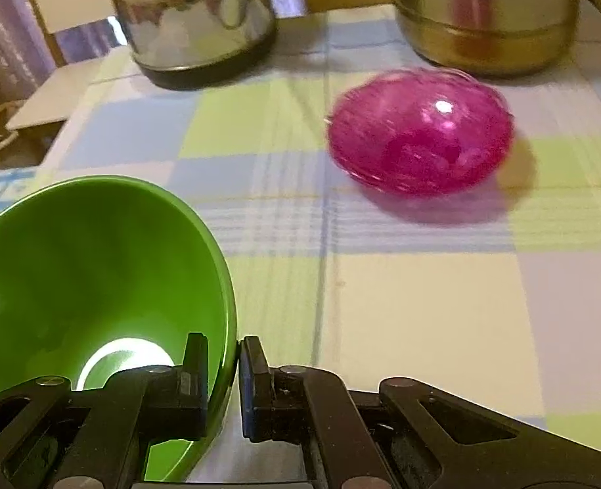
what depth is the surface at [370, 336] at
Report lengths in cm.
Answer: 37.4 centimeters or so.
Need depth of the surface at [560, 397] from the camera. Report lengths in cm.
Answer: Maybe 30.9 centimeters.
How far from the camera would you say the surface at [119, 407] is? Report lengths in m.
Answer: Roughly 0.078 meters from the viewpoint.
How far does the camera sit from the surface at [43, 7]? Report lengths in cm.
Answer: Looks like 145.6 centimeters.
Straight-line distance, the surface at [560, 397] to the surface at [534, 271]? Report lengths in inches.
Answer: My estimate is 4.4 inches.
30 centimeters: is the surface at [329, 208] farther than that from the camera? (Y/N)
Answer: Y
